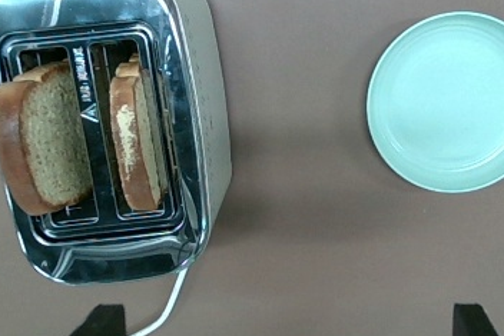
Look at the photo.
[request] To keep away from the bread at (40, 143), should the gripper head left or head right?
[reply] right
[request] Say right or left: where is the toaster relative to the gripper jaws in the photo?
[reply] left
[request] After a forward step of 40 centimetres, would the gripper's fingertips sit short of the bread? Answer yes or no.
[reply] no
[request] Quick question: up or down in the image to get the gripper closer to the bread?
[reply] up
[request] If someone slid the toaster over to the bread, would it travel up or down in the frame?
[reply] down
